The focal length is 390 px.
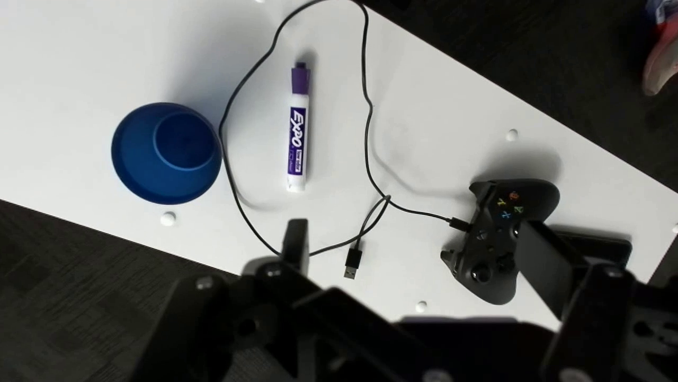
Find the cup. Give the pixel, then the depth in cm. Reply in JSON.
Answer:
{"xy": [135, 154], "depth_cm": 30.5}

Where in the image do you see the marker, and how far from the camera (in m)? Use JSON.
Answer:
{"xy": [299, 127], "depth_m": 0.374}

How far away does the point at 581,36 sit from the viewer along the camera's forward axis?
43.03 inches

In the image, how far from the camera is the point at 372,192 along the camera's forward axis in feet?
1.367

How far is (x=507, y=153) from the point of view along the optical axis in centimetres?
43.7

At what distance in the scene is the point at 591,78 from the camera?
112.6 cm

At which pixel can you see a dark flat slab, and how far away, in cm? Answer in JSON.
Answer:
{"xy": [609, 246], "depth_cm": 48.3}

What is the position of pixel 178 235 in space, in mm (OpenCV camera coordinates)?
(-160, 43, 382)

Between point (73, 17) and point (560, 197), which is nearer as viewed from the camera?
point (73, 17)

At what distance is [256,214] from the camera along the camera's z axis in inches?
15.56

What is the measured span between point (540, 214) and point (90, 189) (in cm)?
44.9

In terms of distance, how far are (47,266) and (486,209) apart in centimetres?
104.8

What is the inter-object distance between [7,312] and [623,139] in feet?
5.799

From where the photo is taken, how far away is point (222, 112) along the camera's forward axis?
0.369 meters

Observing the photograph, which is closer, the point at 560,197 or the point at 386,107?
the point at 386,107

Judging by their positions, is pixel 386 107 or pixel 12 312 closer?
pixel 386 107

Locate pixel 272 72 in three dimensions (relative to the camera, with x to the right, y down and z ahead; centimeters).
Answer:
(-6.6, -11.3, 37.0)

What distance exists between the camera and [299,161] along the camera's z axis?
0.382 meters

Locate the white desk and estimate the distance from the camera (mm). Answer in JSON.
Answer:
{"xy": [435, 101], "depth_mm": 407}

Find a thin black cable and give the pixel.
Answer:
[371,109]

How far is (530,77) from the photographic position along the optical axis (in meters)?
1.089

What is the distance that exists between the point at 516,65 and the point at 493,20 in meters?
0.137

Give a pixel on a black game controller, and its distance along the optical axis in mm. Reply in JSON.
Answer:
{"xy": [490, 246], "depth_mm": 423}
